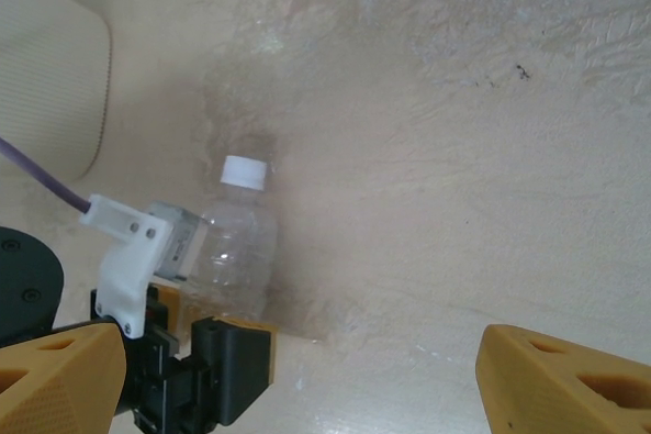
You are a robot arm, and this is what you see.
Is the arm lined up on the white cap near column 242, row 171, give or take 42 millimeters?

no

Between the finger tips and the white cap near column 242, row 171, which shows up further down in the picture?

In the picture, the finger tips appear further down.

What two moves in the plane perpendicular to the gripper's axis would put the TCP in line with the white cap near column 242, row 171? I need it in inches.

Move the gripper 1.6 inches to the left and 2.1 inches down.

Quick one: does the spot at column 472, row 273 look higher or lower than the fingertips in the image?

The spot at column 472, row 273 is higher in the image.

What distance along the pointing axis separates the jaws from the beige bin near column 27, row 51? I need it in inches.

13.5 inches in the pointing direction.

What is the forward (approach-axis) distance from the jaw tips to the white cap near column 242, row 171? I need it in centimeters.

20.4 centimeters in the pointing direction.

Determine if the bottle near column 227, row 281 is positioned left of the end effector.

yes

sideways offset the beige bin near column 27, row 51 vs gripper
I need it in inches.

Just about 10.1 inches to the left.

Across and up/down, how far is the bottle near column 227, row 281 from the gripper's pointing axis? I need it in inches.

In gripper coordinates, pointing the fingers straight at the bottle near column 227, row 281 calls for a shift of 2.1 inches to the left and 4.9 inches down.

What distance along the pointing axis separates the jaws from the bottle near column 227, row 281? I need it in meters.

Close to 0.175 meters.

